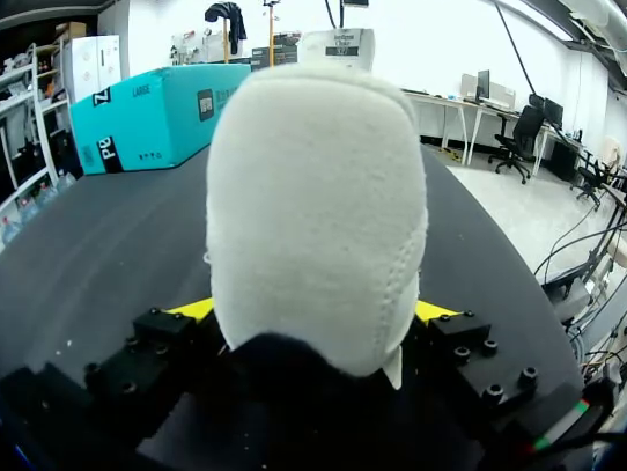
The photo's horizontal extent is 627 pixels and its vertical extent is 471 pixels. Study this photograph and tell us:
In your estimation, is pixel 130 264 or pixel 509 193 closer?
pixel 130 264

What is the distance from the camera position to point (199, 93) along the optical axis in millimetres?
336

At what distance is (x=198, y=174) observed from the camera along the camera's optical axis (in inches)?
11.66

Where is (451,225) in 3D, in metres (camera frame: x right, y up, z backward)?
(0.130, 0.007, -0.204)

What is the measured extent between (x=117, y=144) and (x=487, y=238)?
1.738 ft

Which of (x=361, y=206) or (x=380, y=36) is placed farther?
(x=380, y=36)

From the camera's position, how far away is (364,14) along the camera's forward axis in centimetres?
192.4

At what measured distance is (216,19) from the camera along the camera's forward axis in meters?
1.553

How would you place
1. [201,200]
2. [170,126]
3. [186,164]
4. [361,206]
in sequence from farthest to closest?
[186,164], [170,126], [201,200], [361,206]

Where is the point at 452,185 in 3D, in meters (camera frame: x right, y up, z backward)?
(0.180, 0.060, -0.272)

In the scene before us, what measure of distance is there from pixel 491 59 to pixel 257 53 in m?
3.134

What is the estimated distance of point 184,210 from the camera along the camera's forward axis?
0.225 meters

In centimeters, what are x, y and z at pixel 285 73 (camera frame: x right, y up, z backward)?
(-0.7, 3.7, -4.7)

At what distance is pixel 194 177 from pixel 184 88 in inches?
6.22

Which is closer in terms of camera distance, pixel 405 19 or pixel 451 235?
pixel 451 235

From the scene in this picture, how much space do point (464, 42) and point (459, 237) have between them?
353.4 centimetres

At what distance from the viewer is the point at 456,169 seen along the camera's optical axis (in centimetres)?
227.6

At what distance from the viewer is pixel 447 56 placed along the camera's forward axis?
6.922ft

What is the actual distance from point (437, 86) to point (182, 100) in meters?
3.220

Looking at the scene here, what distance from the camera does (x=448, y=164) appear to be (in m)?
2.364

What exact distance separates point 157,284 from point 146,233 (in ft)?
0.248

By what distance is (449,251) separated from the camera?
175 millimetres

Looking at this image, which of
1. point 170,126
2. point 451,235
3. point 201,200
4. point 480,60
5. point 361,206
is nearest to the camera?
point 361,206
